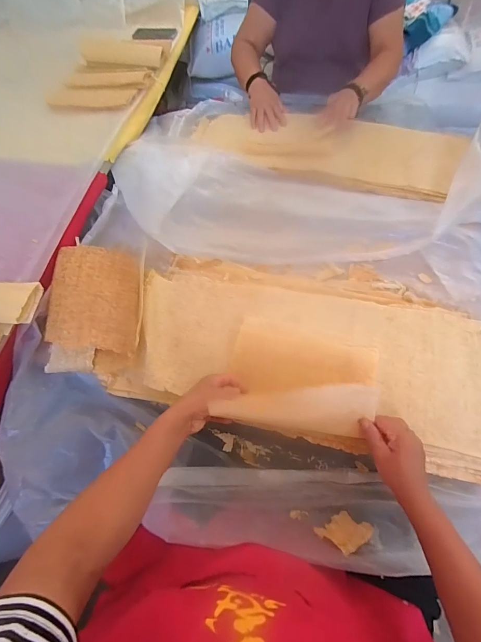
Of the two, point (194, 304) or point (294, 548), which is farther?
point (194, 304)

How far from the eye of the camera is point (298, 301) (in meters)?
0.66

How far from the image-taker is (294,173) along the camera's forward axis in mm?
899

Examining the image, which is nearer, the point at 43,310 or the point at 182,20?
the point at 43,310

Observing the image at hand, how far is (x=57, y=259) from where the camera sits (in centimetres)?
70.3

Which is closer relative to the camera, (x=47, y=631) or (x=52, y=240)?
(x=47, y=631)

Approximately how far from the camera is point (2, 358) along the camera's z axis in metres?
0.61

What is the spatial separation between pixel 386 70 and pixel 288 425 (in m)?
1.07

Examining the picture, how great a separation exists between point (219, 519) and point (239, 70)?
1296 mm

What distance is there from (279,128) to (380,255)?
20.77 inches

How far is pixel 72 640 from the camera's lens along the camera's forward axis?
0.24m

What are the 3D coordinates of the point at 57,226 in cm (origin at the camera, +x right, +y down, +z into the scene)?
(-40.5, -21.0, 72.2)

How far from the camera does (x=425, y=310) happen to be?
65.7cm

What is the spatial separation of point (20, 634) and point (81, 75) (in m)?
1.34

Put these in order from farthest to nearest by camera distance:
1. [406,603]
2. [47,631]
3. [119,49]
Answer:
1. [119,49]
2. [406,603]
3. [47,631]

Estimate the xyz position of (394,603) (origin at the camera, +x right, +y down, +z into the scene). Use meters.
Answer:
(0.211, 0.387, 0.443)

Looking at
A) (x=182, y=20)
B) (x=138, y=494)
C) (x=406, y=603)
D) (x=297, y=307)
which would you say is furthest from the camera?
(x=182, y=20)

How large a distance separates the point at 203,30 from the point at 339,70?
0.75 metres

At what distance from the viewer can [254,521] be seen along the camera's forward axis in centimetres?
50.2

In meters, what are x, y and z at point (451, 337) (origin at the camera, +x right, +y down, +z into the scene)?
(0.408, 0.031, 0.629)

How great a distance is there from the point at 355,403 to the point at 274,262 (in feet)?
1.37

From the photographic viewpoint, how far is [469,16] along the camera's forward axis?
1.55 metres

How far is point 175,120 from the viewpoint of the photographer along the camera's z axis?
41.29 inches
